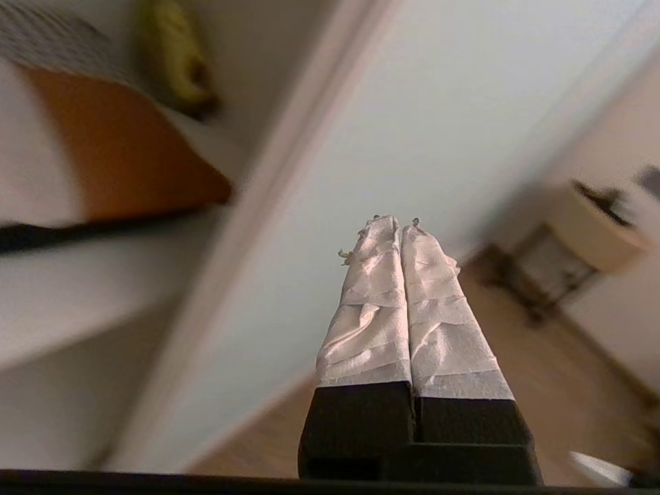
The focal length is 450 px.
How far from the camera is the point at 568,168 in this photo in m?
2.195

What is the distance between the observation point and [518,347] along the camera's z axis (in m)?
2.101

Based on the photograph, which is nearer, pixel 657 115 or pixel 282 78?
pixel 282 78

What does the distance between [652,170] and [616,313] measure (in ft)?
2.461

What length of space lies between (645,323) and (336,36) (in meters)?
2.519

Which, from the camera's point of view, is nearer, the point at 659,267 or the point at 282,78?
the point at 282,78

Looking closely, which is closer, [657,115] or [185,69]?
[185,69]

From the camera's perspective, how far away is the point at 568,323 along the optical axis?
2.407 meters

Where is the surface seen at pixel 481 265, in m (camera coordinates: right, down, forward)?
(0.868, 0.101, 2.542)

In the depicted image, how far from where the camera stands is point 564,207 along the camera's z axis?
1.977m

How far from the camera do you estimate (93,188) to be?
0.493m

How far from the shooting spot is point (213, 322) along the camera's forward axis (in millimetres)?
468

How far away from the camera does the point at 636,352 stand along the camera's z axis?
225.0cm

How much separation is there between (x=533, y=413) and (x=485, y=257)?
3.298 ft

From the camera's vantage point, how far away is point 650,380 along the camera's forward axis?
2247 mm

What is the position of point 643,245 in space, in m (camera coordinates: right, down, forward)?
(1.353, -0.008, 1.865)

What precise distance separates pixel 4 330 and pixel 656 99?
7.869 feet

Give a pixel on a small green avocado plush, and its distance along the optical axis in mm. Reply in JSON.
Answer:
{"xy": [177, 58], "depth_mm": 800}
